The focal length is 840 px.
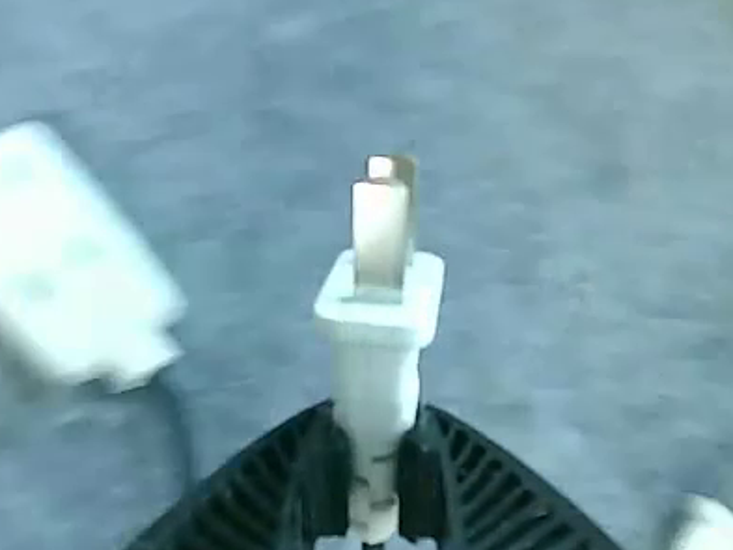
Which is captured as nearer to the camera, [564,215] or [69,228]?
[69,228]

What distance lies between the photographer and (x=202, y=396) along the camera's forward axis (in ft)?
0.611

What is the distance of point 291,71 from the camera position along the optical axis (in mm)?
210

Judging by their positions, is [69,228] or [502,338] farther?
[502,338]

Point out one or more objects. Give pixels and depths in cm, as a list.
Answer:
- desk [661,34]: 22.8 cm

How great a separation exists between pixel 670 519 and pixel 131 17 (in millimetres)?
175

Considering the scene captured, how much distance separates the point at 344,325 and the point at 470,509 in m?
0.027

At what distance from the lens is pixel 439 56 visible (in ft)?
0.711

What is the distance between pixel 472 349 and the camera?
19.6 centimetres

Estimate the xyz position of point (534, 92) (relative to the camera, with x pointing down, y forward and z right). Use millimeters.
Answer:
(-48, 218, 44)

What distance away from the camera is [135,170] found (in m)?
0.199

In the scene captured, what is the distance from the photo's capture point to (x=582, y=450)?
0.192 metres

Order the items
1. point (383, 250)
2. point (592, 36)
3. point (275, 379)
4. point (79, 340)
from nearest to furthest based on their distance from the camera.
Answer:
point (383, 250)
point (79, 340)
point (275, 379)
point (592, 36)

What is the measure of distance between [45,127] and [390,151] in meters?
0.079

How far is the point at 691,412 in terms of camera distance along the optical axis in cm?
19.8

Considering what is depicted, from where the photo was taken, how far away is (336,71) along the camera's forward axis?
0.695ft

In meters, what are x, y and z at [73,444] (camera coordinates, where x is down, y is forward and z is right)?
(0.035, 0.181, -0.060)

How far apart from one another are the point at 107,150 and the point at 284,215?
0.043 metres
